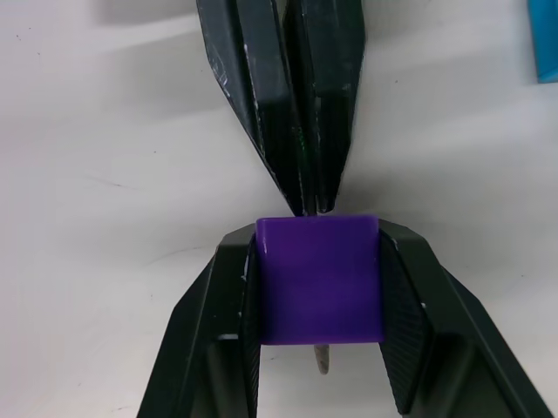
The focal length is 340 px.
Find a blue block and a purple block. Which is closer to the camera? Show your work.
Blue block: pixel (543, 16), depth ≈ 9.8 cm
Purple block: pixel (318, 261), depth ≈ 7.6 cm
Depths: 7.6 < 9.8
Answer: purple block
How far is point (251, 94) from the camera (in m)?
0.074
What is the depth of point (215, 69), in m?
0.074
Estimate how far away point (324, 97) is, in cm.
7.4
